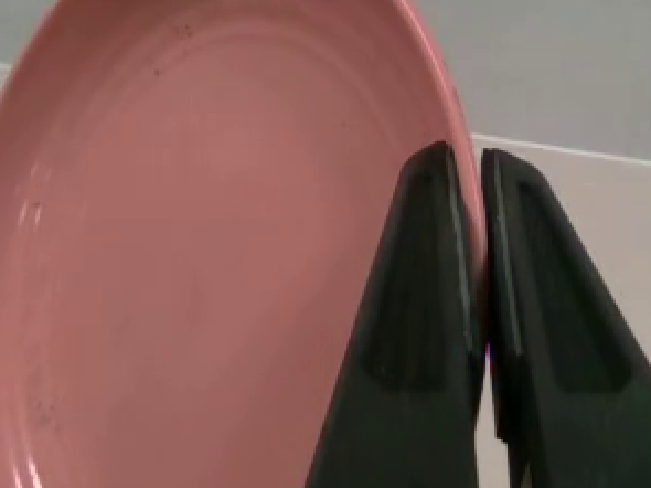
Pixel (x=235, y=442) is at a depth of 17.2 centimetres.
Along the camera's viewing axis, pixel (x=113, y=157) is 20.8 centimetres out.
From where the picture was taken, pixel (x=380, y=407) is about 8.0 centimetres away.
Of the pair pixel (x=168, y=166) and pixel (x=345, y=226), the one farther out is pixel (x=168, y=166).
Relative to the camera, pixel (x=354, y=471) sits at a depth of 7.2 centimetres.
